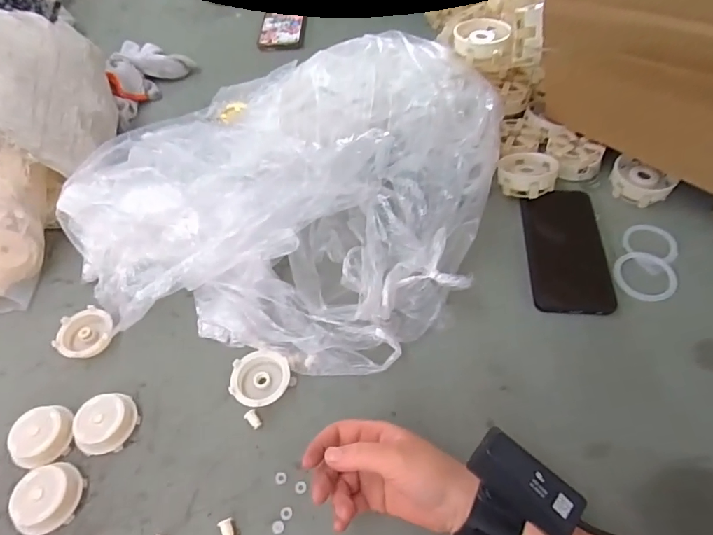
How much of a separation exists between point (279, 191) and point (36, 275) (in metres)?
0.329

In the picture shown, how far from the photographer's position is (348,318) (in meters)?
0.438

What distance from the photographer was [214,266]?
1.296 feet

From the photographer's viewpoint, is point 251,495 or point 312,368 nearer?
point 251,495

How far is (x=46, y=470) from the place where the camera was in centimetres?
38.2

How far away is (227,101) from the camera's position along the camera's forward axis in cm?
57.1

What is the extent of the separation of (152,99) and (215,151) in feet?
1.243

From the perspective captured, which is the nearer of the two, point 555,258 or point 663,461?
point 663,461

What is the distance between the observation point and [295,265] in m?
0.471

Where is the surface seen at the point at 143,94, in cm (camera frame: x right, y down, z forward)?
(-33.4, -27.3, 72.4)

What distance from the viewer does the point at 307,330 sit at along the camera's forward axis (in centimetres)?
44.3

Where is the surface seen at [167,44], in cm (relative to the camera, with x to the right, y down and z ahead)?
(-36.5, -43.2, 89.1)

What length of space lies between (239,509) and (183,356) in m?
0.158

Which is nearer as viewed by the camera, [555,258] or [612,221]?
[612,221]

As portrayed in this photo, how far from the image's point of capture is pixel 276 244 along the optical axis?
41.9 centimetres

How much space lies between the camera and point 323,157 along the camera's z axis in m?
0.436

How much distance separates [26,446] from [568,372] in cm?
49.6

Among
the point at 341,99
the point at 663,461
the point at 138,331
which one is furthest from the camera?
the point at 341,99

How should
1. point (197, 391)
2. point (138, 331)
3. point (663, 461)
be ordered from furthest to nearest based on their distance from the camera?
point (138, 331) > point (197, 391) > point (663, 461)

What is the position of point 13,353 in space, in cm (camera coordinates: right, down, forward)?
(-35.6, 9.0, 47.9)

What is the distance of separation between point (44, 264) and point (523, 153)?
23.38 inches

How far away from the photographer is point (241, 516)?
0.372 meters

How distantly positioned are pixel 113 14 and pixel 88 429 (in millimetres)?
892
